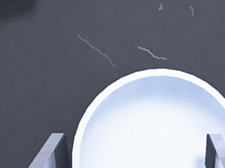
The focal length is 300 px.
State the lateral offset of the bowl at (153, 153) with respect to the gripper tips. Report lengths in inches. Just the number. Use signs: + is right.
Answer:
0.3
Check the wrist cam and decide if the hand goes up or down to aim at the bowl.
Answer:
down
